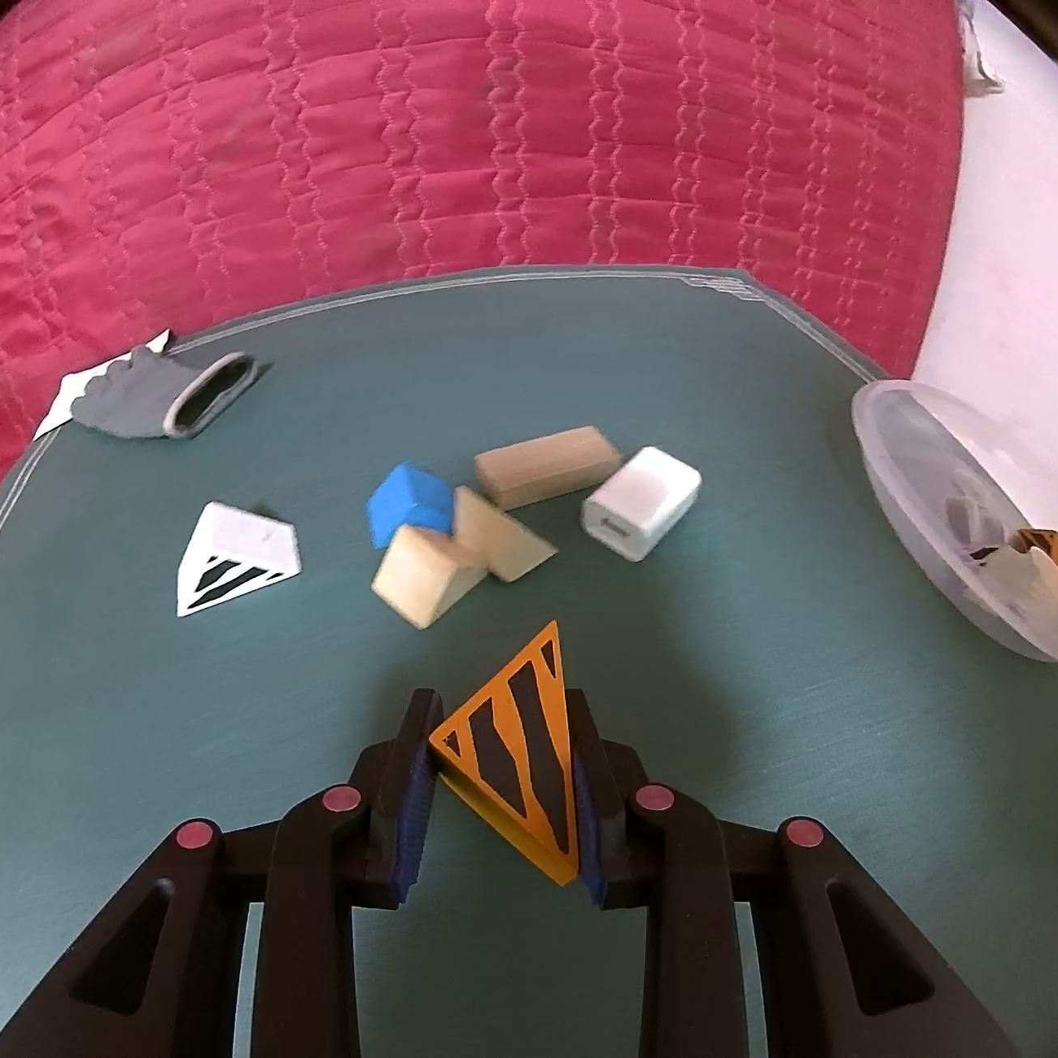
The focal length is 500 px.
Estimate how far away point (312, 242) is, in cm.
37.8
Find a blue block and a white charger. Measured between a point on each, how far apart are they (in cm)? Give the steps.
Blue block: at (411, 497), depth: about 19.4 cm
White charger: at (646, 497), depth: about 19.0 cm
Difference in the image plane: about 9.2 cm
Depth difference = 19.4 - 19.0 = 0.4 cm
Straight-line distance = sqrt(difference in the image plane^2 + depth difference^2) = sqrt(9.2^2 + 0.4^2) = 9.2 cm
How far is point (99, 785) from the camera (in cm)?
13.1
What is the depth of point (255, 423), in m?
0.273
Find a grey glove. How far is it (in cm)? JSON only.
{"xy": [149, 395], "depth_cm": 28.4}
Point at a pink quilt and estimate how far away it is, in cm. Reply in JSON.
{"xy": [370, 167], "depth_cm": 34.1}
